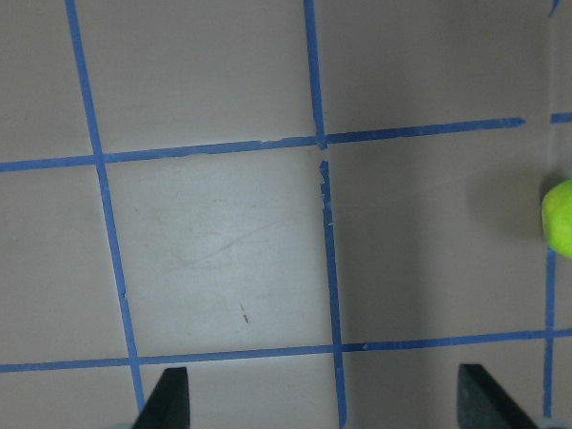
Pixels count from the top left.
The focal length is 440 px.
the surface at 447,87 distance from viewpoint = 44.8 cm
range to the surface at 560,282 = 48.5 cm
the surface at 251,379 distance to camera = 51.9 cm
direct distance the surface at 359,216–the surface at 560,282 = 23.5 cm
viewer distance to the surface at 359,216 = 47.7 cm
